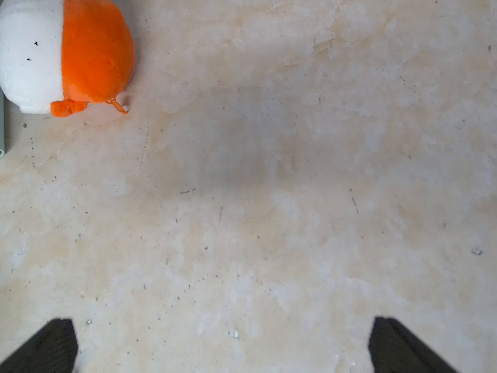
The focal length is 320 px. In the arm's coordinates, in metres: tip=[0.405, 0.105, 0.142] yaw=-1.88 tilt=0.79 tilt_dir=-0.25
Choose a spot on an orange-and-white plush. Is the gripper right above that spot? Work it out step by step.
Orange-and-white plush: pixel (63, 43)
Spot straight below the gripper: (219, 302)
Gap right in the picture ≈ -0.102 m
Gap up in the picture ≈ 0.151 m
Picture right, in the arm's axes = (cos(yaw), sin(yaw)) = (cos(-1.88), sin(-1.88)) = (-0.304, -0.953)
Picture up, in the arm's axes = (-sin(yaw), cos(yaw)) = (0.953, -0.304)
Move = gap right × picture right + gap up × picture up = -0.102 × (-0.304, -0.953) + 0.151 × (0.953, -0.304) = (0.175, 0.051) m
New position = tip + move = (0.405, 0.105) + (0.175, 0.051) = (0.580, 0.156) m
Distance to move = √(0.175² + 0.051²) = 0.182 m
Lined up (within 0.02 m)? 0.182 ≥ 0.02, so no
